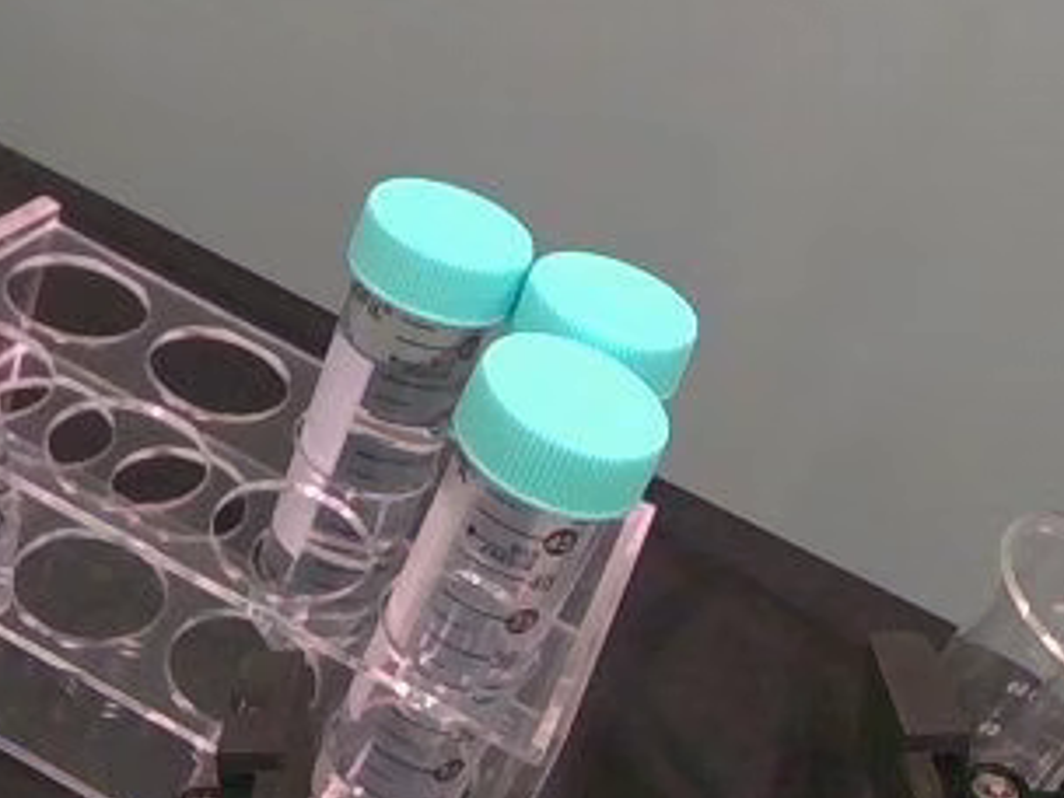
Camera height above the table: 11.3 in
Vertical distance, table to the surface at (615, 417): 5.4 in
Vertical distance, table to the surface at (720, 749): 0.0 in
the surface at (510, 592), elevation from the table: 4.1 in
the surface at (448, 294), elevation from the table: 5.0 in
